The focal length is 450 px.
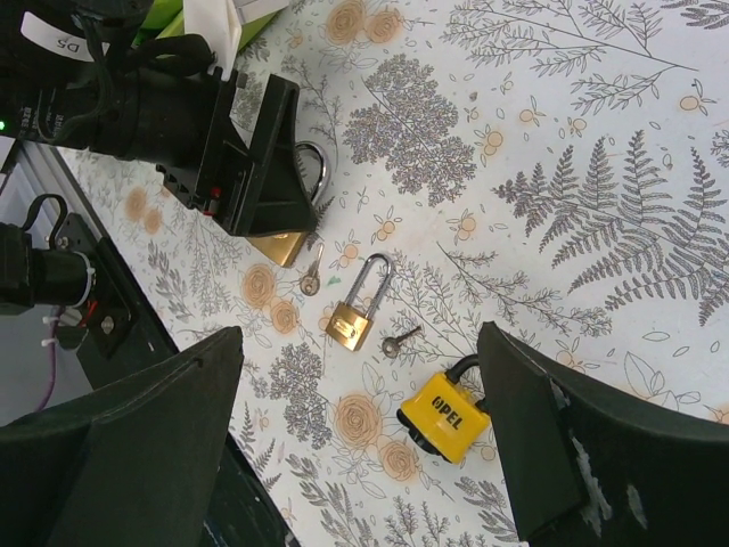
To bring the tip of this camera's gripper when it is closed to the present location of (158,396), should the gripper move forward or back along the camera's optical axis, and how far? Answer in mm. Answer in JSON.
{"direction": "back", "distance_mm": 60}

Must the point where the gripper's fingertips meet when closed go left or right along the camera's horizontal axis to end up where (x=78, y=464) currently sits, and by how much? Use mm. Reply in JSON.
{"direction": "left", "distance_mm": 40}

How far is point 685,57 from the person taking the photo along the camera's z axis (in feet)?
0.823

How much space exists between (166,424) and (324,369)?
26.3 centimetres

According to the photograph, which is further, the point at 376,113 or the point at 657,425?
the point at 376,113

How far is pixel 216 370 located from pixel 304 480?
0.264m

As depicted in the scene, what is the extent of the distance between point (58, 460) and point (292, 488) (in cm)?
32.9

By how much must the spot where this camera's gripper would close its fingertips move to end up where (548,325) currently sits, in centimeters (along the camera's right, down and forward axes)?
(11.4, 1.0, 12.4)

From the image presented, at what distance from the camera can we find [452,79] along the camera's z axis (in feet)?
1.055

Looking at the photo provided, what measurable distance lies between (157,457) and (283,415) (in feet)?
0.953

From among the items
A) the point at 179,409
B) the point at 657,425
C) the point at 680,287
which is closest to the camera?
the point at 657,425

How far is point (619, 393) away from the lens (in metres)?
0.090

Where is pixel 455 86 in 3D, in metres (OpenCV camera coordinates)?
(0.065, -0.138, 0.320)

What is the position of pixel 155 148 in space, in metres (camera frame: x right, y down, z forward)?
(-0.123, -0.076, 0.261)

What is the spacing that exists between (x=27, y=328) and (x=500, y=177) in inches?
25.27

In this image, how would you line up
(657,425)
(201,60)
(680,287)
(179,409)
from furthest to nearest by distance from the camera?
(201,60) > (680,287) > (179,409) > (657,425)

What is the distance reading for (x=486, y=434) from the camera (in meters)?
0.285

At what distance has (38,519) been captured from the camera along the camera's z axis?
60 millimetres

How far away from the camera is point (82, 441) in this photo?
66mm

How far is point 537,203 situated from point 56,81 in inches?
10.68

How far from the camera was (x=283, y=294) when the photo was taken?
0.381 m

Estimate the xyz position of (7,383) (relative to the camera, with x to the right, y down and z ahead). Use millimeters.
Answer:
(-498, 146, 617)

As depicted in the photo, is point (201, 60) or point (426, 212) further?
point (426, 212)

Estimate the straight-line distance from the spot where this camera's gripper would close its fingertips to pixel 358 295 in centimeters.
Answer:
19.4

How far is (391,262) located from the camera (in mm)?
327

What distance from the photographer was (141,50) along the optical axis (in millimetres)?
239

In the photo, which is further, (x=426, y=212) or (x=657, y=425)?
(x=426, y=212)
